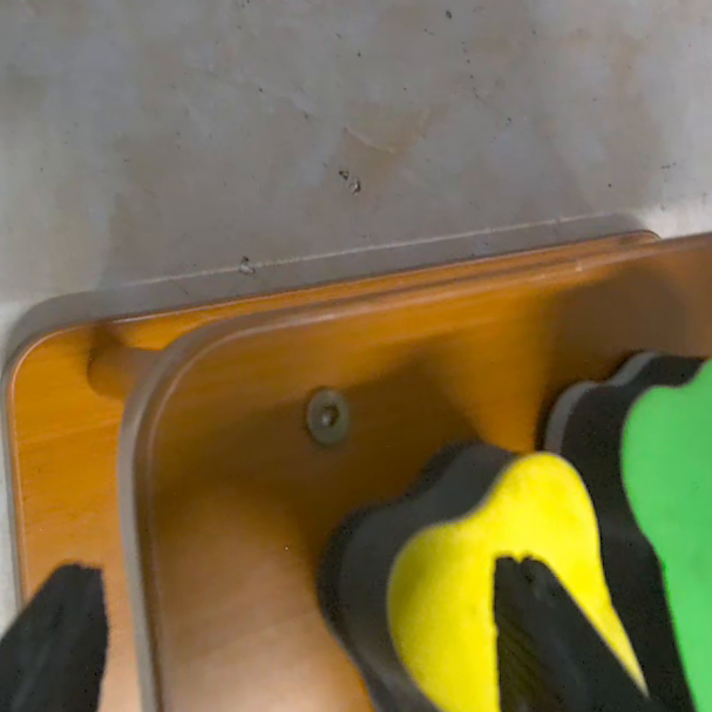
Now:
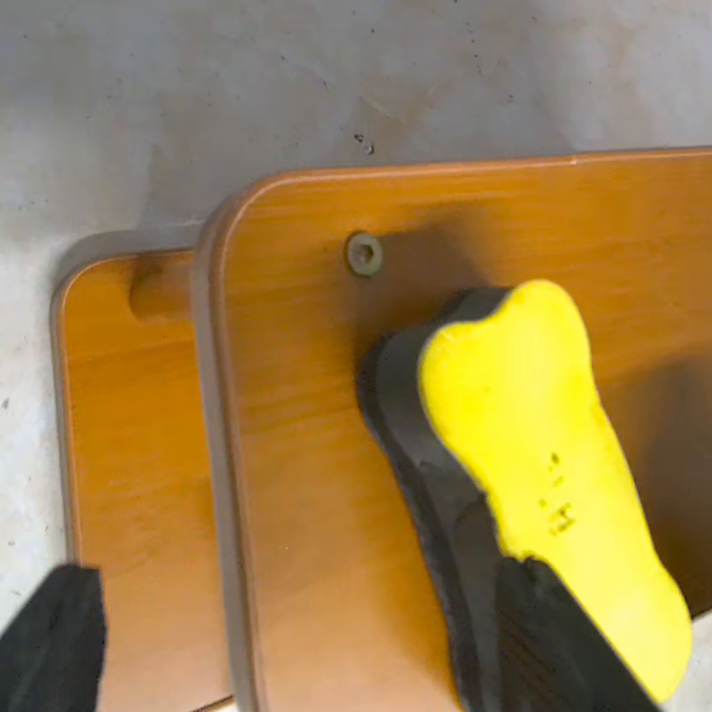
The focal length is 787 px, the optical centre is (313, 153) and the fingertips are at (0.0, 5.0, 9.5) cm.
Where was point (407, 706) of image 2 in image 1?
out of view
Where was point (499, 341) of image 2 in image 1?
[485, 545]
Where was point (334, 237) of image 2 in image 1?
[291, 398]
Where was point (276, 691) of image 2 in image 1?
out of view
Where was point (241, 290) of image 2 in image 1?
[176, 481]
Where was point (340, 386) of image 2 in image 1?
[298, 584]
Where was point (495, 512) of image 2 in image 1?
out of view
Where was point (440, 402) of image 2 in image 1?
[414, 637]
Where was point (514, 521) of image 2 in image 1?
out of view
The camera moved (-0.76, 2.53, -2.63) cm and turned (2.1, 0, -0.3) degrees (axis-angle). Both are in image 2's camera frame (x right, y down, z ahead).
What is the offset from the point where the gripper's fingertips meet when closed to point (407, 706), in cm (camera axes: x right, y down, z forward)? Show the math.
In image 1: out of view, so can't triangulate
Estimated depth ≈ 13.5 cm
Right of the camera ≈ 1.6 cm
Down from the camera ≈ 8.9 cm
Offset = (right, down, depth) − fingertips = (1.6, 8.9, 13.5) − (0.0, 5.0, 9.5) = (1.6, 3.9, 4.0) cm
Would the fingertips close on that exact spot? no
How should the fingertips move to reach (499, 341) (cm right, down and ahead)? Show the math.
In image 1: (485, 545)
Lens distortion: small
With the camera's turn undone = (485, 545) rotated by (-2.1, 0, 0.3) degrees = (486, 583)
Shift in y = 583 − 341 = 242 px
Pixels from centre = 583 − 153 = 430 px
Depth = (focal length × move down − pixels from centre × move ahead) / shift = (787 × 2.53 − 430 × (-2.63)) / 242 = (1991.11 − (-1130.9)) / 242 = 3122.01 / 242 = 12.9 cm
Right of the camera ≈ 3.1 cm
Down from the camera ≈ 2.9 cm
Offset = (right, down, depth) − fingertips = (3.1, 2.9, 12.9) − (0.0, 5.0, 9.5) = (3.1, -2.1, 3.4) cm
Would the fingertips close on that exact spot? no
